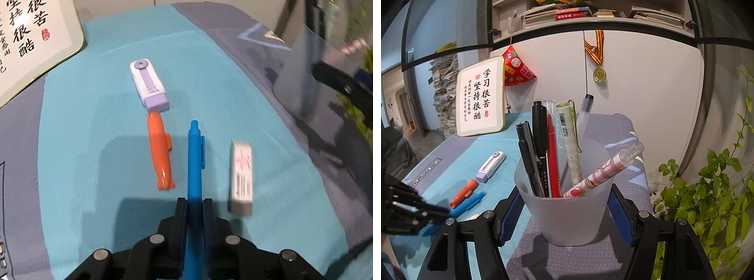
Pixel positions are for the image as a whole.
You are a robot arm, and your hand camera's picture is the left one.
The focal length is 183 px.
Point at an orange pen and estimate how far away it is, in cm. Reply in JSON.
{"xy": [161, 151], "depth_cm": 13.6}
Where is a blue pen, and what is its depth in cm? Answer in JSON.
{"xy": [195, 166], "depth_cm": 13.5}
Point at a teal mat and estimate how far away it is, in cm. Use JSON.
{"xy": [82, 147], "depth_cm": 14.2}
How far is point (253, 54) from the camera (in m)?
0.23
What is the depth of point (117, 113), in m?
0.16
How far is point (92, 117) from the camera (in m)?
0.16
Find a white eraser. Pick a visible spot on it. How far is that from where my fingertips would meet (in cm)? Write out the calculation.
Where the fingertips would meet: at (196, 205), depth ≈ 13.1 cm
White eraser: at (242, 178), depth ≈ 13.4 cm
Ahead = object depth - fingertip depth = 13.4 - 13.1 = 0.3 cm
Right of the fingertips ≈ 3.4 cm
Down from the fingertips ≈ -2.0 cm
Straight-line distance = √(ahead² + right² + down²) = √(0.3² + 3.4² + (-2.0)²) = 4.0 cm
